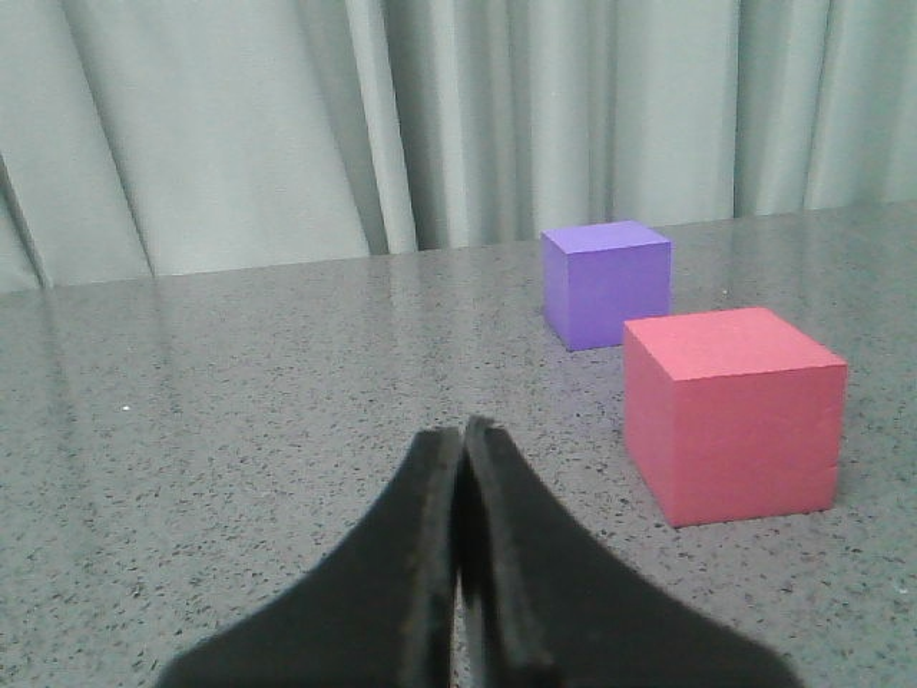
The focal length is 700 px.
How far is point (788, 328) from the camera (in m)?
0.267
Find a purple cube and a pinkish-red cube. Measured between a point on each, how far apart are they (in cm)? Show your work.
Purple cube: at (606, 271), depth ≈ 39.6 cm
Pinkish-red cube: at (734, 394), depth ≈ 23.9 cm
Difference across the image ≈ 5.2 cm
Depth difference = 39.6 − 23.9 = 15.7 cm
Distance = √(difference across the image² + depth difference²) = √(5.2² + 15.7²) = 16.5 cm
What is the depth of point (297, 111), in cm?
60.6
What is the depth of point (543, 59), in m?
0.620
